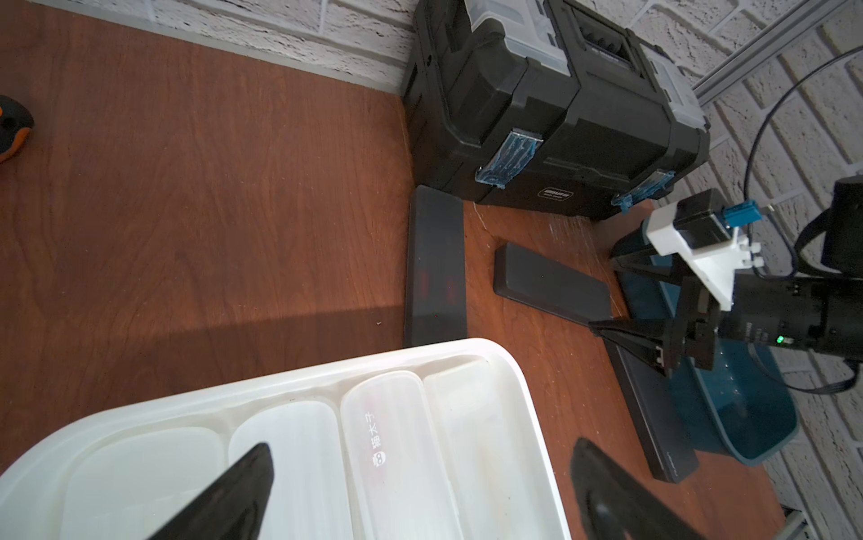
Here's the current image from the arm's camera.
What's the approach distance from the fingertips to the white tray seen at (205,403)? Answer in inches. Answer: 3.0 inches
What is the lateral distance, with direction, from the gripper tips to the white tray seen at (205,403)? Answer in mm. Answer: left: 140 millimeters
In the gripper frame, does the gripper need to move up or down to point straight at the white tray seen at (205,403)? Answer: down
